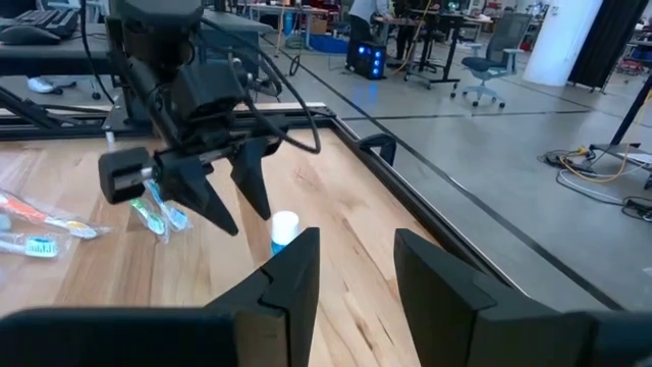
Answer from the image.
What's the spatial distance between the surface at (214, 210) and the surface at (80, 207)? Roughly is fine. 24 centimetres.
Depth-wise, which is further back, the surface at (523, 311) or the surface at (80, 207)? The surface at (80, 207).
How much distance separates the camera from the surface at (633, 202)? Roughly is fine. 230 centimetres.
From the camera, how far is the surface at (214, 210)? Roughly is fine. 29 centimetres.
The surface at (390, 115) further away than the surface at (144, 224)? Yes.
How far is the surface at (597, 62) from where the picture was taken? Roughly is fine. 489 centimetres.
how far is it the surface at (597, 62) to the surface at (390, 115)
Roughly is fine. 380 centimetres.
